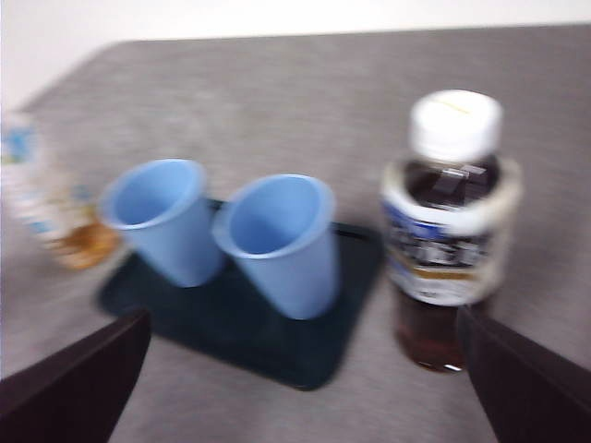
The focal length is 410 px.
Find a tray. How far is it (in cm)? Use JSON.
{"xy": [220, 318], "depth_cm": 38.0}
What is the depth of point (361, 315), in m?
0.35
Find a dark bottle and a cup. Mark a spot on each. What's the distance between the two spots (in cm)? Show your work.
Dark bottle: pixel (450, 198), depth ≈ 19.3 cm
Cup: pixel (157, 207), depth ≈ 39.8 cm
Gap in the image plane ≈ 20.7 cm
Depth gap = 39.8 − 19.3 = 20.5 cm
Total distance = √(gap in the image plane² + depth gap²) = √(20.7² + 20.5²) = 29.1 cm
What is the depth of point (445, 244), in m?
0.21
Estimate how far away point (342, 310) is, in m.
0.36
